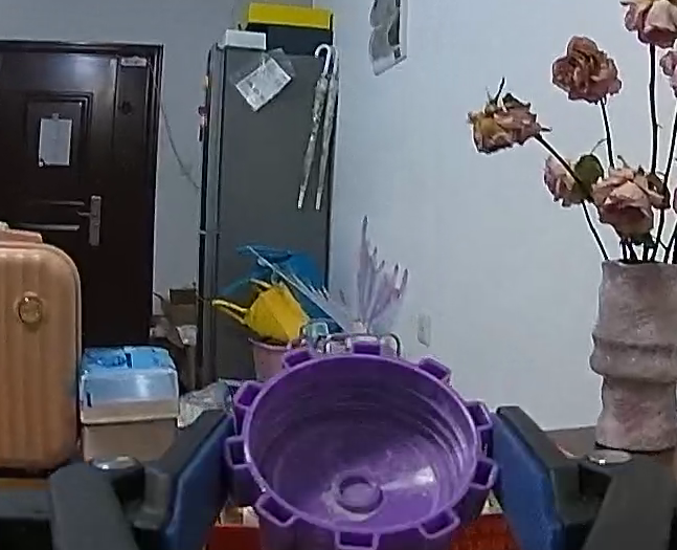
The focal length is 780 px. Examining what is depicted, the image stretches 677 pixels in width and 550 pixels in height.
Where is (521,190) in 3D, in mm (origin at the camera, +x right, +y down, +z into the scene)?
(416, -191, 1740)

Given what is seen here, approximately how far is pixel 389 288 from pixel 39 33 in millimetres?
3419

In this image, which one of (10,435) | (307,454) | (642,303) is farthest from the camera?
(642,303)

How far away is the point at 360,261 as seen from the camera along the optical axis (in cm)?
303.7

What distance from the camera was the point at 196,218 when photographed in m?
5.092

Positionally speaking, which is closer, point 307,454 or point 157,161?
point 307,454

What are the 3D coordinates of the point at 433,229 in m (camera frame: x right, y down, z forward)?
(0.279, -0.132, 2.287)

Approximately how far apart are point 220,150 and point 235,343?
0.849 meters

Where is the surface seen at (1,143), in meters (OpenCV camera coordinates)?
(-2.221, -0.842, 4.757)

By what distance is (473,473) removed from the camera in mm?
139

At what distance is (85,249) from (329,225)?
2.165 meters

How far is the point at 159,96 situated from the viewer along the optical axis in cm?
498.7

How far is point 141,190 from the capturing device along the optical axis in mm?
5008

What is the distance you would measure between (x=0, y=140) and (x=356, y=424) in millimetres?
5186

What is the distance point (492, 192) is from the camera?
6.208ft

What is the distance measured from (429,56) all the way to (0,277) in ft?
6.032

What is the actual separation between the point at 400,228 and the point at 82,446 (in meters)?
1.898

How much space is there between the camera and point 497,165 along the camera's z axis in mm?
1857

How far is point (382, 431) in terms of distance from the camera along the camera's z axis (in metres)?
0.159

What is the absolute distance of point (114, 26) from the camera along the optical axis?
4.870 meters

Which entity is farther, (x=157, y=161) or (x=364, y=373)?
(x=157, y=161)

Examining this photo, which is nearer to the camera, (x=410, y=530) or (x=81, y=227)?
(x=410, y=530)

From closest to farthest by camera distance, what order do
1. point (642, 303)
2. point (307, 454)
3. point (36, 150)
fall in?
point (307, 454) < point (642, 303) < point (36, 150)
